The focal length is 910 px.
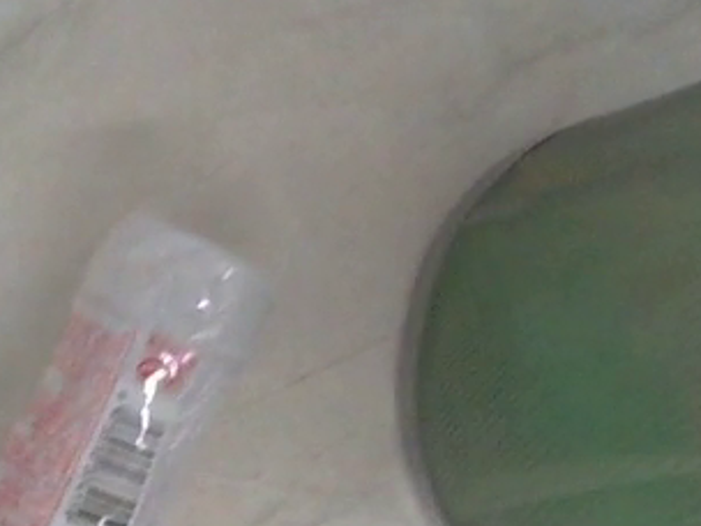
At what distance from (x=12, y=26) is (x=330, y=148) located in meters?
0.118

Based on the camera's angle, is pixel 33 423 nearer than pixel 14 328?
Yes

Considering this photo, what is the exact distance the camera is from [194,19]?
12.59 inches

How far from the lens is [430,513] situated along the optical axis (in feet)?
1.138

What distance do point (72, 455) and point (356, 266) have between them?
13.3 centimetres

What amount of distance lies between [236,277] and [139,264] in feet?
0.092

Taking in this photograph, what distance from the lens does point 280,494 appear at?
1.062 ft

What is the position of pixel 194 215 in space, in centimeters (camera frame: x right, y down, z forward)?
(-5.5, -1.6, 31.5)

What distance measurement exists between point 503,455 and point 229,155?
0.139 metres

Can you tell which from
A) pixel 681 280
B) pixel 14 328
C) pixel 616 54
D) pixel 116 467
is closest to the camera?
pixel 681 280

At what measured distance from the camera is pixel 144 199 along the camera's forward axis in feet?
1.012

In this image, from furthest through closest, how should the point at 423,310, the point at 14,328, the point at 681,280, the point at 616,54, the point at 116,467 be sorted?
1. the point at 616,54
2. the point at 423,310
3. the point at 14,328
4. the point at 116,467
5. the point at 681,280

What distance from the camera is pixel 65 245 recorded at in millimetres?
298

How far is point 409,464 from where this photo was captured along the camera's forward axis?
34.4 cm

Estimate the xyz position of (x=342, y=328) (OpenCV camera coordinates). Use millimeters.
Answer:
(-3, 24, 336)

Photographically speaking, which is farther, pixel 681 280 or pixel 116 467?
pixel 116 467

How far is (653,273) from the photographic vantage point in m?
0.238

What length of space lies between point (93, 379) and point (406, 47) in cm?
18.1

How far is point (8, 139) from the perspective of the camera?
0.961 ft

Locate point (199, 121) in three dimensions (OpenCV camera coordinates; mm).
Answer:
(-54, -50, 319)

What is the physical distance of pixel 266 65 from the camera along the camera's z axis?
329 mm

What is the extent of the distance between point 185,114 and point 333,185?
0.198 feet

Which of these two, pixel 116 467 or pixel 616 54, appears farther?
pixel 616 54
